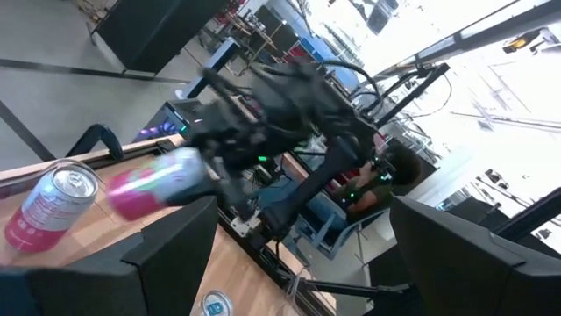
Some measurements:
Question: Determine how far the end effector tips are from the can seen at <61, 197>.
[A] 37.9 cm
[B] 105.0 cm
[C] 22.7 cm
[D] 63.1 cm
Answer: A

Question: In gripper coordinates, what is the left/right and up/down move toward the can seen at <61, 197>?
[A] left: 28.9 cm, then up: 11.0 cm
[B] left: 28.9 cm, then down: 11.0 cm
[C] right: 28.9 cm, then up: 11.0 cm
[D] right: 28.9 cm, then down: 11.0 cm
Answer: B

